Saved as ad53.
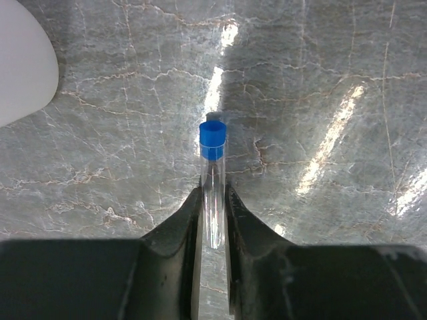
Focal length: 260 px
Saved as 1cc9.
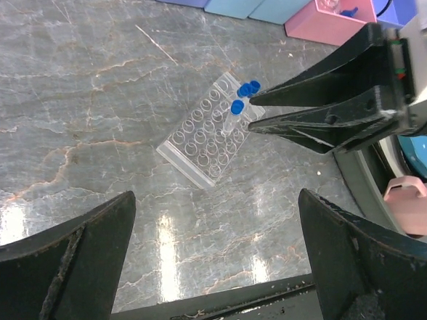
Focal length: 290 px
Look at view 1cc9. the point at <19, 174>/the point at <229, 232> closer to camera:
point at <19, 174>
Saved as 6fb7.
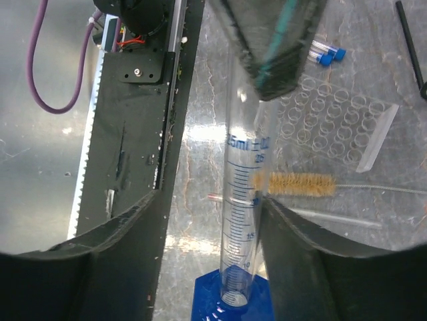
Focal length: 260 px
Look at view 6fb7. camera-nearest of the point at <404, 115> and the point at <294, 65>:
point at <294, 65>
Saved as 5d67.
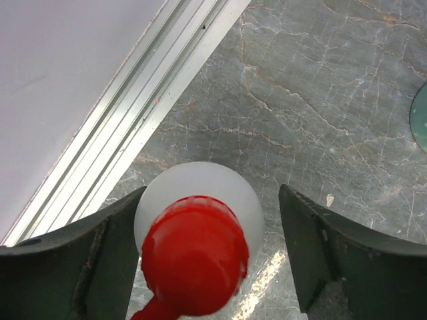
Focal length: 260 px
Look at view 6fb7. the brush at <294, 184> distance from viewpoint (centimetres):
30.2
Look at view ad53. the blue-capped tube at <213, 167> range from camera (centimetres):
13.1
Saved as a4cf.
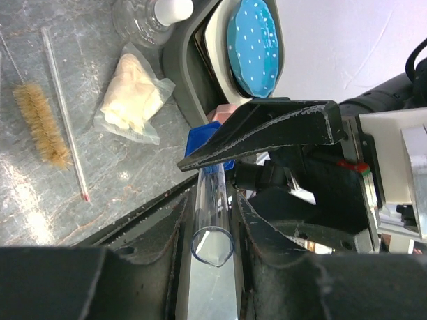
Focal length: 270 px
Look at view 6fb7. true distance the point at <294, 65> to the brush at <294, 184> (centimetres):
24.3
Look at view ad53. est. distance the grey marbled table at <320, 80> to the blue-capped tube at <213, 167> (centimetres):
6.3
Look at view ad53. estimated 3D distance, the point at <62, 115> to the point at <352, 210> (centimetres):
16.9
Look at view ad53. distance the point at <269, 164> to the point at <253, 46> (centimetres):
5.8
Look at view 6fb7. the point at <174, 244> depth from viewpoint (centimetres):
34.4
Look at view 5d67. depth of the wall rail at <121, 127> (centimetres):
21.4
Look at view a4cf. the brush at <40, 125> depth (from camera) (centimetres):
27.8
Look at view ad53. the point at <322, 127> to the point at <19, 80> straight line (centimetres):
13.4
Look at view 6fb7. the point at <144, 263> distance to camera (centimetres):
10.5
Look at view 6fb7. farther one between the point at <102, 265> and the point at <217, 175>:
point at <217, 175>
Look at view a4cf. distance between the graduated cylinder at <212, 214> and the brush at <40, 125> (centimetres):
23.8
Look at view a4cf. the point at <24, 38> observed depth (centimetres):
27.2
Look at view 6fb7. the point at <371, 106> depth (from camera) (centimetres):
30.9
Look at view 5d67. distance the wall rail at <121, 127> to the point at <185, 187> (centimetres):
13.5
